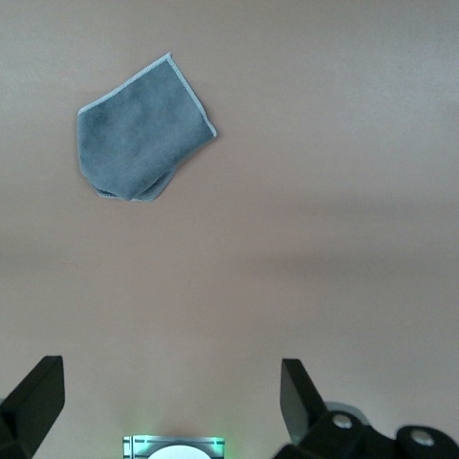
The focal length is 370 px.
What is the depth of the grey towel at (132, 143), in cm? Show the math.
Real size ≈ 20.0 cm
Opposite edges: (84, 174), (199, 101)
Size in pixels = √((199 - 84)² + (174 - 101)²) = 136 px
Distance = focal length × real size / size in pixels = 370 × 20.0 / 136 = 54.4 cm
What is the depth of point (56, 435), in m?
0.686
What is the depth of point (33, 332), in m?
0.626
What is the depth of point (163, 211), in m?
0.574
